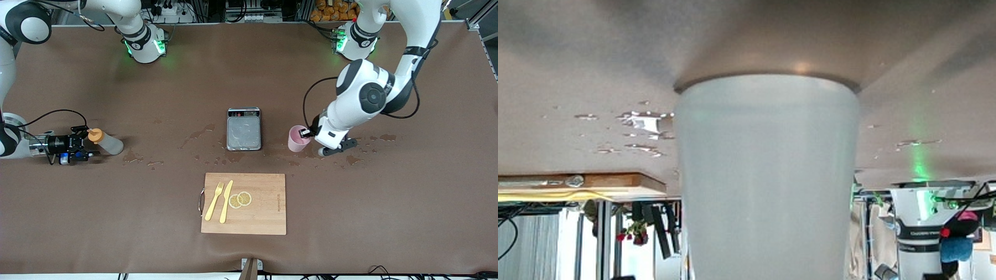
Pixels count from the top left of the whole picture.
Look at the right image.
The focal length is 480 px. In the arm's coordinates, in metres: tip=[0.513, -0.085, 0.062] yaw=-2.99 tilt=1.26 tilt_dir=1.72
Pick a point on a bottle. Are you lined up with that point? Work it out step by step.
Bottle: at (768, 214)
Where the gripper would land, going straight down: (779, 88)
Gap right in the picture ~ -0.003 m
Gap up in the picture ~ 0.014 m (measured parallel to the ground, though from here the point appears below the landing spot)
Picture right, in the arm's axes = (cos(yaw), sin(yaw)) = (cos(-2.99), sin(-2.99)) = (-0.989, -0.151)
Picture up, in the arm's axes = (-sin(yaw), cos(yaw)) = (0.151, -0.989)
Move = gap right * picture right + gap up * picture up = -0.003 * (-0.989, -0.151) + 0.014 * (0.151, -0.989) = (0.005, -0.013) m
Goal = tip + move = (0.513, -0.085) + (0.005, -0.013) = (0.518, -0.098) m
Length of the move = sqrt(0.005**2 + (-0.013)**2) = 0.014 m
Lined up (within 0.02 m)? 0.014 < 0.02, so yes
